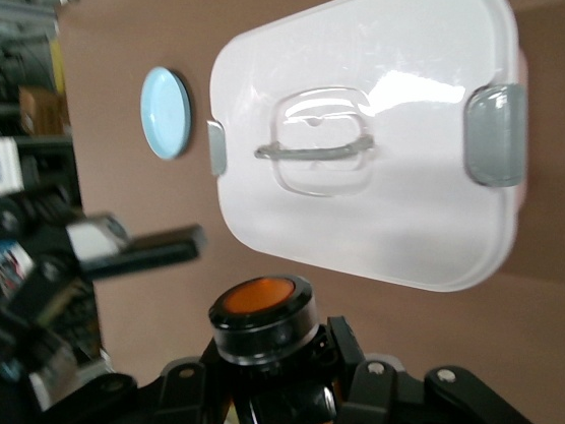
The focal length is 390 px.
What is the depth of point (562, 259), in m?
0.375
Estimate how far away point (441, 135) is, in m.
0.278
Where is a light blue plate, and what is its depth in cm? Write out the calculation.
Location: (165, 100)
Endpoints: (166, 69), (166, 159)
Span in pixels = 159 - 69 = 90 px
Physical span ≈ 18.4 cm
Depth = focal length × physical span / span in pixels = 390 × 18.4 / 90 = 79.7 cm
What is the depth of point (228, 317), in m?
0.119
